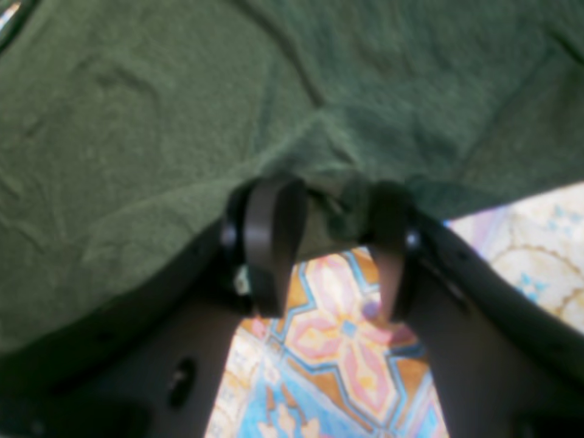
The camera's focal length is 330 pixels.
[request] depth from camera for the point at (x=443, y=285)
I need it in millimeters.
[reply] ~72 millimeters
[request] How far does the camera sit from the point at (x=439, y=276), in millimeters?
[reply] ~73 millimeters
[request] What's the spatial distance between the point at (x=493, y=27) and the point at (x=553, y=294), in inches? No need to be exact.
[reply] ~4 inches
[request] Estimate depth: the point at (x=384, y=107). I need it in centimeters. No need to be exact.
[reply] ~14 centimeters
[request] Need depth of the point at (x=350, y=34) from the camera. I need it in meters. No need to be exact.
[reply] ~0.16 meters
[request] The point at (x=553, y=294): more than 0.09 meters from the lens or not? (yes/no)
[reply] yes
